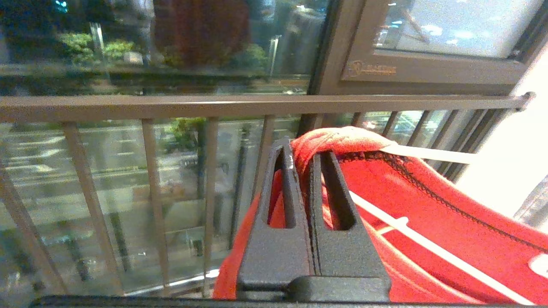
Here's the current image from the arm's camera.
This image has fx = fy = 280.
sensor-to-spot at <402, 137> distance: 33.8in.
